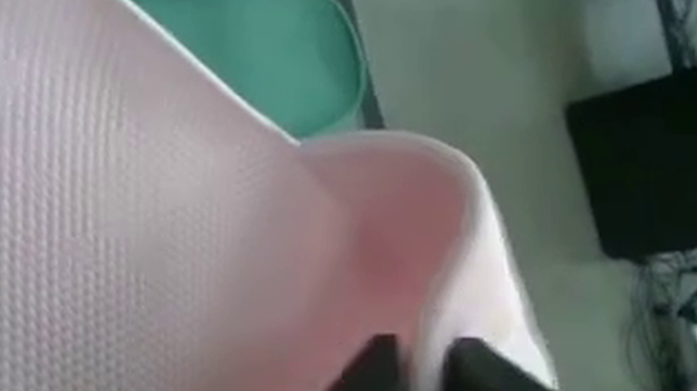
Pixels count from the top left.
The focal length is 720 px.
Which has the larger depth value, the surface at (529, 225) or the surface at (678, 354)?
The surface at (678, 354)

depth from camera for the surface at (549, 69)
2.57 meters

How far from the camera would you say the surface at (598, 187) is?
2.54 meters

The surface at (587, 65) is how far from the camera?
2.77 meters

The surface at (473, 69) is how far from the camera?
2.25 meters

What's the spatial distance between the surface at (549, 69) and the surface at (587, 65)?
0.28 meters

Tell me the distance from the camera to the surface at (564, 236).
2.44 meters

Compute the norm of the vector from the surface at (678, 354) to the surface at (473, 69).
1.50 meters

